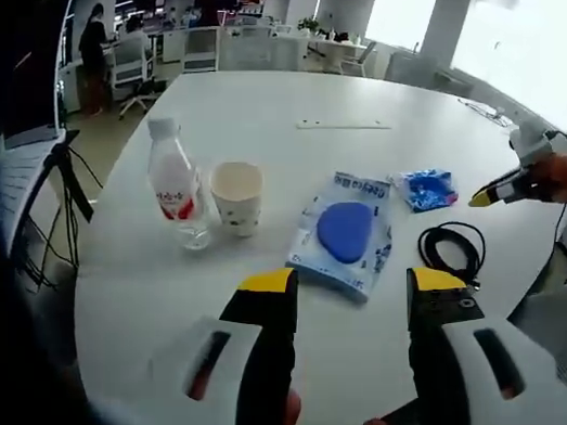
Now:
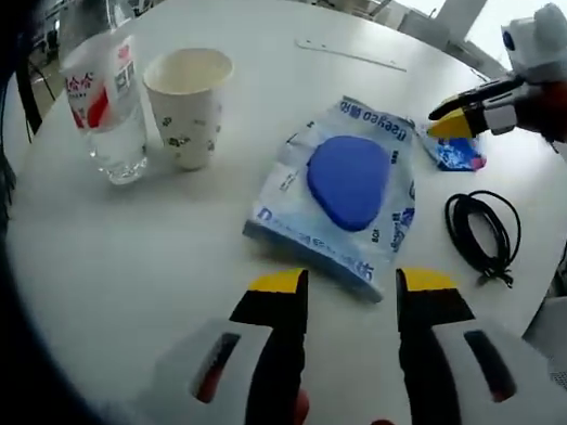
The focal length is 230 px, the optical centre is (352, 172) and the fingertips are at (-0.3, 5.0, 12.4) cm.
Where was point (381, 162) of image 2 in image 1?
[366, 216]
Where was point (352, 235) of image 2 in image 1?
[348, 265]
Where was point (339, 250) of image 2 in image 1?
[341, 274]
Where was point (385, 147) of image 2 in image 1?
[369, 205]
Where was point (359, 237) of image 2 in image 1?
[353, 266]
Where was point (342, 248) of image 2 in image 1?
[342, 273]
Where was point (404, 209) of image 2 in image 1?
[385, 246]
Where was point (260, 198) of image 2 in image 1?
[291, 250]
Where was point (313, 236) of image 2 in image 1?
[324, 267]
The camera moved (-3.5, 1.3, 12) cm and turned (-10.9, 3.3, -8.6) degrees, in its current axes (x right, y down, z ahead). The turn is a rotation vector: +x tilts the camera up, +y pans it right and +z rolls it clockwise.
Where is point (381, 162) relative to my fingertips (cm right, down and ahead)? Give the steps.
Same point in image 1: (366, 216)
Lens distortion: small
With the camera's turn undone = (366, 216) rotated by (10.9, -3.3, 8.6) degrees = (349, 172)
Parallax in x = 349 - 381 = -32 px
Pixels from centre = 349 - 352 = -3 px
Depth = (focal length × move right - pixels from centre × move ahead) / parallax = (230 × (-3.5) - (-3) × 12) / (-32) = (-805 - (-36)) / (-32) = -769 / (-32) = 24.0 cm
Right of the camera = (x - centre x) × depth / focal length = (381 - 352) × 24.0 / 230 = 3.0 cm
Down from the camera = (y - centre y) × depth / focal length = (162 - 172) × 24.0 / 230 = -1.0 cm
Offset = (right, down, depth) - fingertips = (3.0, -1.0, 24.0) - (-0.3, 5.0, 12.4) = (3.3, -6.0, 11.6) cm
Between the fingers? no
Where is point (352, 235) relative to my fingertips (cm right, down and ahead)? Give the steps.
Same point in image 1: (348, 265)
Lens distortion: too large to triangulate
Depth by eye ≈ 17.6 cm
Right of the camera ≈ 0.0 cm
Down from the camera ≈ 5.0 cm
Offset = (right, down, depth) - fingertips = (0.0, 5.0, 17.6) - (-0.3, 5.0, 12.4) = (0.3, 0.0, 5.2) cm
Between the fingers? no
